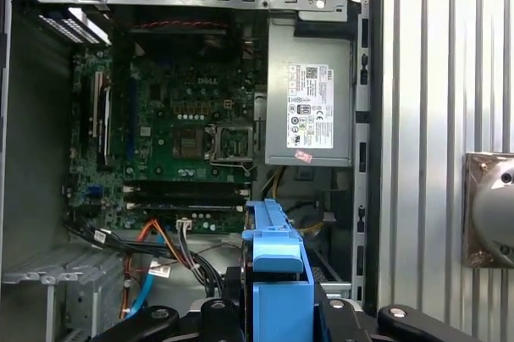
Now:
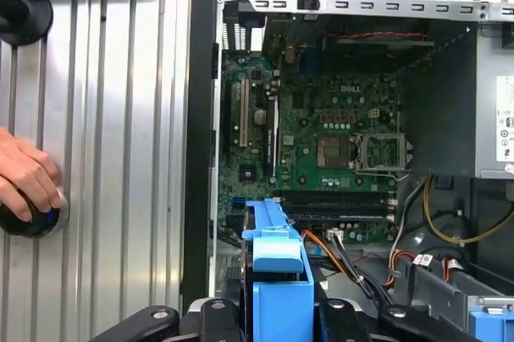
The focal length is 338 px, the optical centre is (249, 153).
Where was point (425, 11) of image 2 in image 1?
[206, 0]
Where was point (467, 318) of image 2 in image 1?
hidden
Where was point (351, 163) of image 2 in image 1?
[207, 154]
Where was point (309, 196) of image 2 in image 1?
[163, 186]
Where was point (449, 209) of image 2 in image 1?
[309, 200]
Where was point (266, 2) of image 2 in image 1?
out of view
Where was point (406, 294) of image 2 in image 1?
hidden
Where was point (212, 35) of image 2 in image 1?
out of view
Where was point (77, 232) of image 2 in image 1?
out of view
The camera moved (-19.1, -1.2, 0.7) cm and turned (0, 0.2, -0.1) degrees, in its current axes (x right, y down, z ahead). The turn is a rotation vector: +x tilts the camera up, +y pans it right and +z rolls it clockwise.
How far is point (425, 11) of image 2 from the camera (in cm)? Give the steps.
In image 1: (206, 0)
Lens distortion: small
Without the rotation = (206, 0) rotated by (0, -0.2, 0.1) degrees = (205, 0)
Shift in x = 205 - 425 = -220 px
Pixels from centre = 205 - 249 = -44 px
Depth = (focal length * move right - pixels from centre * move ahead) / shift = (338 * (-19.1) - (-44) * 0.7) / (-220) = (-6455.8 - (-30.8)) / (-220) = -6425 / (-220) = 29.2 cm
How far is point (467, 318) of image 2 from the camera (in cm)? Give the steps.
In image 1: hidden, so can't triangulate
Estimated depth: about 29.5 cm
